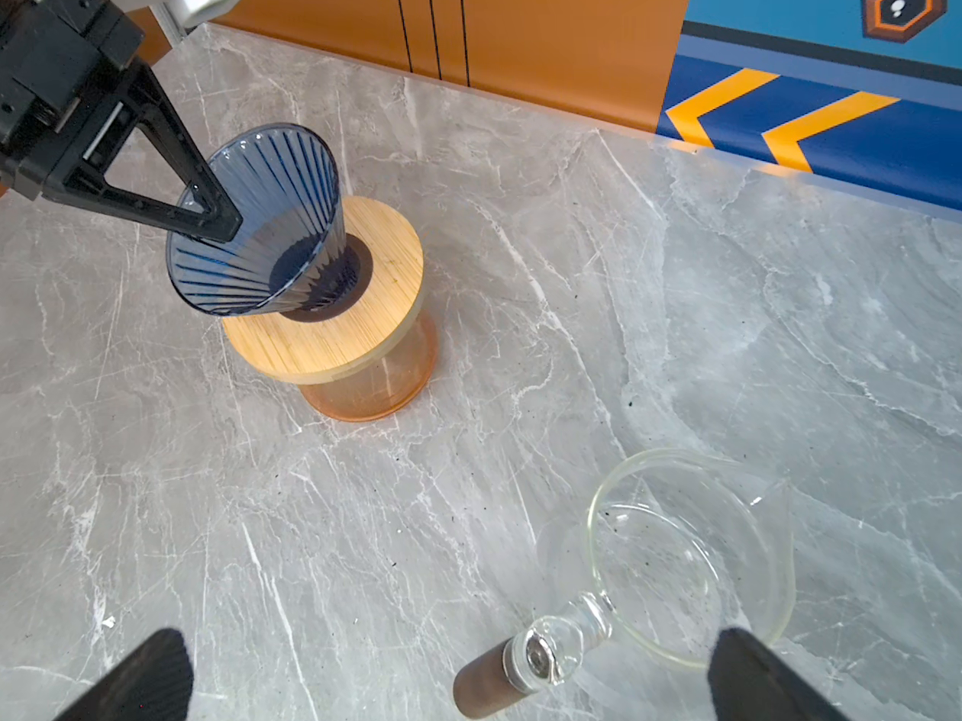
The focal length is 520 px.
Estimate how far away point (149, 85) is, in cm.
22.7
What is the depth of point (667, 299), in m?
0.380
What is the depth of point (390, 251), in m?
0.295
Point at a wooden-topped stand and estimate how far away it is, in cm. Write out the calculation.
Location: (355, 352)
Edge pixels: (293, 383), (422, 255)
Apparent size = √((422 - 293)² + (383 - 255)²) = 182 px
Physical size ≈ 9.6 cm
Depth = focal length · physical size / apparent size = 520 · 9.6 / 182 = 27.4 cm
